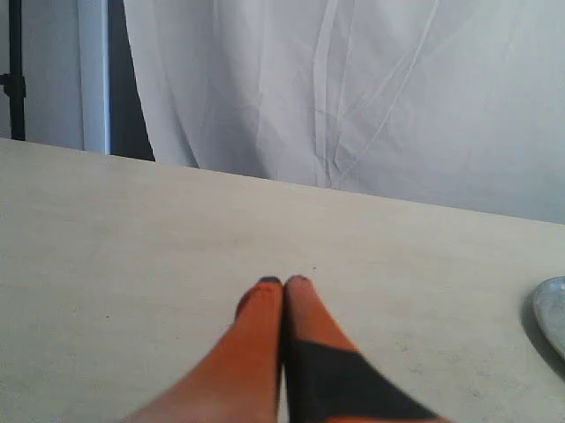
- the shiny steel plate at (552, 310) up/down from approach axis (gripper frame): Down by 19 cm
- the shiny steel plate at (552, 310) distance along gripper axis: 27 cm
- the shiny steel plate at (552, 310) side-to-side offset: Right by 27 cm
